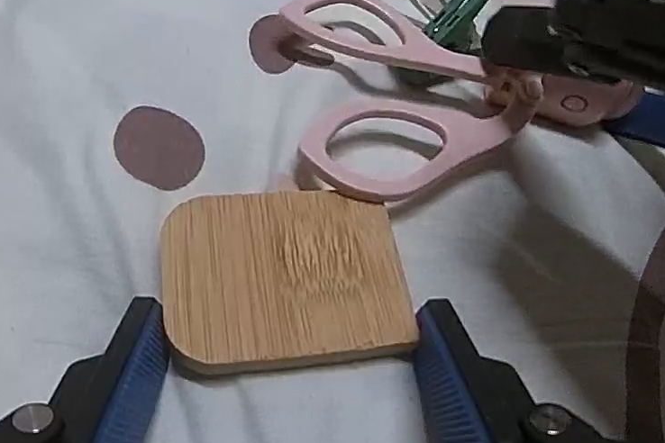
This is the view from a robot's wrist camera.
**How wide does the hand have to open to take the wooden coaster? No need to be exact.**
I'd say 5 cm.

